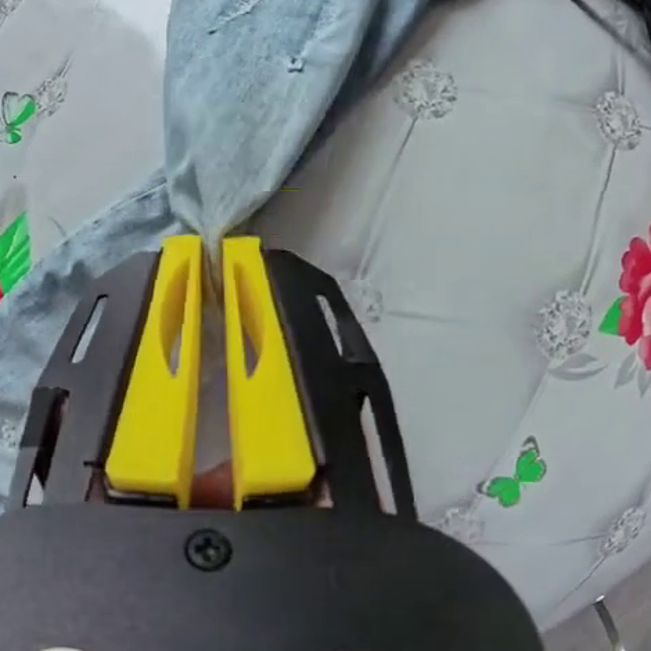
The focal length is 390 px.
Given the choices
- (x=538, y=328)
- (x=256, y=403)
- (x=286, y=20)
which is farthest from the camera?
(x=538, y=328)

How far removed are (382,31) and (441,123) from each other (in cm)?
5.6

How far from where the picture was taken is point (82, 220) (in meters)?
0.191

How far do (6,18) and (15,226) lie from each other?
19.9cm

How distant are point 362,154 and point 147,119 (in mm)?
124

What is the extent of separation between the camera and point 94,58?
17.9cm

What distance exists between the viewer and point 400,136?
18.2cm

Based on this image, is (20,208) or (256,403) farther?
(20,208)

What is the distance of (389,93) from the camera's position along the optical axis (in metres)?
0.180

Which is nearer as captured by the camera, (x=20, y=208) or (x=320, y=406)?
(x=320, y=406)

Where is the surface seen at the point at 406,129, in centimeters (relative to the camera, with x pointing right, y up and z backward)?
(4.6, 9.4, -18.2)

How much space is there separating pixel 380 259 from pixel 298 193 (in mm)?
52

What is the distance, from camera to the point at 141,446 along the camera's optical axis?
0.063 meters

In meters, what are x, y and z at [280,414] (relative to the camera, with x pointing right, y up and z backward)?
(-0.008, -0.017, -0.074)

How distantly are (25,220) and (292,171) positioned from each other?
0.180 m

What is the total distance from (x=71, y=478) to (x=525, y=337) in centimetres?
19.9

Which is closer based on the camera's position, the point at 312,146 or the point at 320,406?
the point at 320,406

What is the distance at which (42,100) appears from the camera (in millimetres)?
183

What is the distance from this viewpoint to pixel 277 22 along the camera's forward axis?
15.1 centimetres

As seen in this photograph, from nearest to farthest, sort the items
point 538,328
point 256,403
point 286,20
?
point 256,403 → point 286,20 → point 538,328

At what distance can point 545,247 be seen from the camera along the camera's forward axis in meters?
0.187

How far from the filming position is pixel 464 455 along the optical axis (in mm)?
200

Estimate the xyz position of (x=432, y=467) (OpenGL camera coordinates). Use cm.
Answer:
(5.8, -7.3, -20.1)
